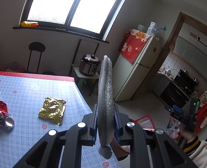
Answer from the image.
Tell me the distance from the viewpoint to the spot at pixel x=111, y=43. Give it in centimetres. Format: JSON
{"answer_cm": 161.8}
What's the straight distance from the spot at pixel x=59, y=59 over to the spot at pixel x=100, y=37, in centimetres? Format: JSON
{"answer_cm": 79.7}
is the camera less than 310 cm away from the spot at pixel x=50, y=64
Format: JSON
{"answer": true}
